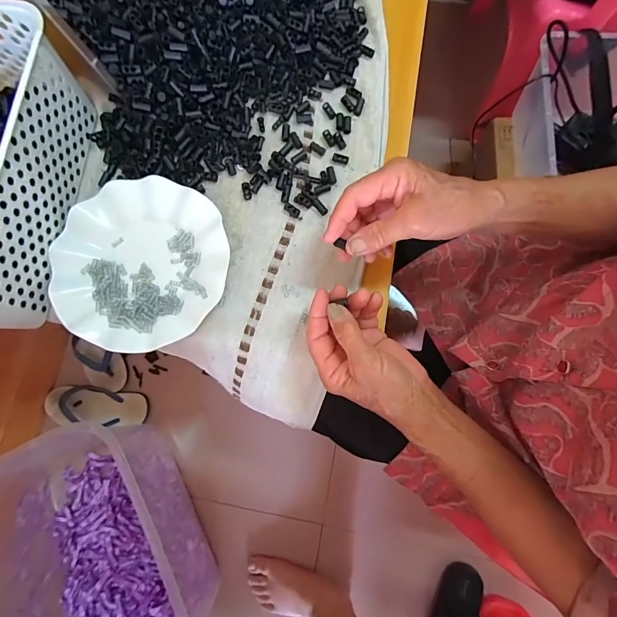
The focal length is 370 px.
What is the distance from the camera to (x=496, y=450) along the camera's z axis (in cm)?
32.7

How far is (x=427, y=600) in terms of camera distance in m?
0.765

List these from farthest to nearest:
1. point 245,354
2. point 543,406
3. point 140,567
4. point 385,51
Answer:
point 140,567 → point 385,51 → point 245,354 → point 543,406

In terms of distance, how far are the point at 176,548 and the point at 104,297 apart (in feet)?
2.035

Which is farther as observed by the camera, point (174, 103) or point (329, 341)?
point (174, 103)

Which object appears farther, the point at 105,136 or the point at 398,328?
the point at 398,328

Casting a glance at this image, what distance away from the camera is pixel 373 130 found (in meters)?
0.416

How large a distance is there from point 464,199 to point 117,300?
0.347 m

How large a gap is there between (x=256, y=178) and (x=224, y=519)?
2.388 ft

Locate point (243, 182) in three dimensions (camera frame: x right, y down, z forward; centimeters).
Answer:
(-7.3, -14.4, 41.4)

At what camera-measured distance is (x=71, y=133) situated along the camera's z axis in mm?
391

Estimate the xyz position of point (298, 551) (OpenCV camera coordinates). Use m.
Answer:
(-0.021, 0.517, 0.778)

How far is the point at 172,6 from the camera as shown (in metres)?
0.386

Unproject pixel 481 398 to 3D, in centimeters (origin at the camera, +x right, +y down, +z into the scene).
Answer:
(17.2, 8.9, 36.2)

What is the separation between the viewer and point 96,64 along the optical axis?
36.2 cm

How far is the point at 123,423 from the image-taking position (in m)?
0.817

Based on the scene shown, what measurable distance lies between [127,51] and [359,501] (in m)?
0.877

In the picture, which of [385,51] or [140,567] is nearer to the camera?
[385,51]

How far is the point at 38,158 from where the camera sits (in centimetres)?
34.9

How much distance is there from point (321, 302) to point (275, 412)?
16.5cm

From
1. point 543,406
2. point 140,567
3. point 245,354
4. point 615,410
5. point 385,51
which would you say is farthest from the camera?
point 140,567

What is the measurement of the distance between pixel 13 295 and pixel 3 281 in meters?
0.019

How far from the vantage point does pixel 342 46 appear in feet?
1.408
